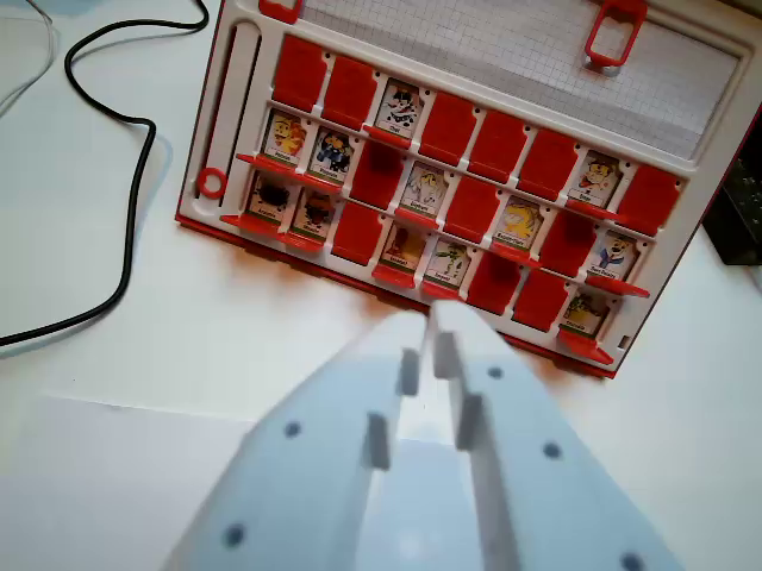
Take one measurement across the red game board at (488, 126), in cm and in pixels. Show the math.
Physical size ≈ 30.2 cm
Edges: (216, 28), (705, 205)
Size in the image = √((705 - 216)² + (205 - 28)²) = 520 px
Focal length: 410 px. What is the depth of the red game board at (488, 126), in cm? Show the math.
Distance from the camera = focal length · physical size / size in the image = 410 · 30.2 / 520 = 23.8 cm
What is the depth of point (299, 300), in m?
0.27
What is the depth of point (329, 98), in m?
0.24
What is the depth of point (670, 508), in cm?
24.3
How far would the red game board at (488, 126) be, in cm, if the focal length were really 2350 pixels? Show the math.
Distance from the camera = focal length · physical size / size in the image = 2350 · 30.2 / 520 = 136.5 cm
